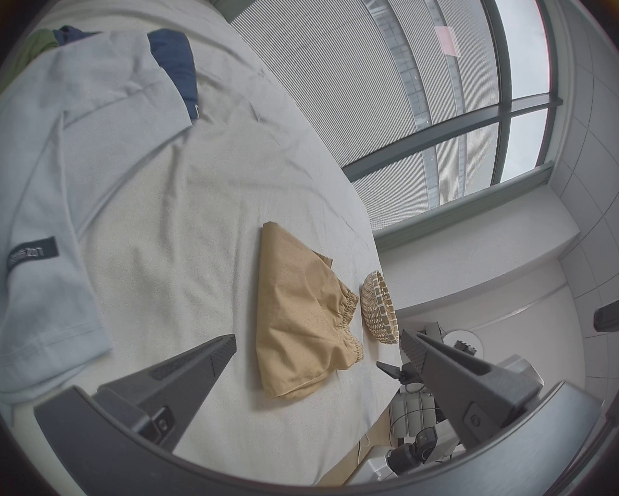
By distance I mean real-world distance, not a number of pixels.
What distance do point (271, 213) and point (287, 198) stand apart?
3.55 inches

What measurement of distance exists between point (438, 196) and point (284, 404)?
212.5cm

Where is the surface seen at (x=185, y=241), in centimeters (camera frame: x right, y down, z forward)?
(-13.7, -0.7, 17.3)

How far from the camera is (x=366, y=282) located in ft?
1.912

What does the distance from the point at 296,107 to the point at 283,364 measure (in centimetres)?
106.9

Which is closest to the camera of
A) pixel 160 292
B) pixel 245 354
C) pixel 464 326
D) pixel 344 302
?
pixel 160 292

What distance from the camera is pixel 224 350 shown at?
81 mm

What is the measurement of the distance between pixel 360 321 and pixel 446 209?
5.956ft

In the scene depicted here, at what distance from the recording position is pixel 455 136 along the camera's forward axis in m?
0.981

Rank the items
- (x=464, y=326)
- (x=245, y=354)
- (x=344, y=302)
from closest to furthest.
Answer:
(x=245, y=354) → (x=344, y=302) → (x=464, y=326)

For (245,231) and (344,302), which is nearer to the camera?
(245,231)

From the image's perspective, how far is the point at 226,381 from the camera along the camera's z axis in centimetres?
15.5

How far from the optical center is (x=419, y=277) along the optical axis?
181.7cm

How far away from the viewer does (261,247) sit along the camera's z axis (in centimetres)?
26.2

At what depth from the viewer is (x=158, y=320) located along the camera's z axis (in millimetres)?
124

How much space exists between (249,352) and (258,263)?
0.125 m

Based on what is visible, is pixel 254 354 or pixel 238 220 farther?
pixel 238 220

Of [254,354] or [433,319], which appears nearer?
[254,354]

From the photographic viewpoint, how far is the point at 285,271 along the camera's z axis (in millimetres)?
251

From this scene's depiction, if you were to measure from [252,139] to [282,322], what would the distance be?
1.205 feet

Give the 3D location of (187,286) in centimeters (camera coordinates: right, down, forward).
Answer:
(-12.6, 4.0, 16.1)

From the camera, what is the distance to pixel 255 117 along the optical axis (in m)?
0.376

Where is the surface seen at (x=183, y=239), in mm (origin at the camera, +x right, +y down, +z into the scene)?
(-139, -10, 172)
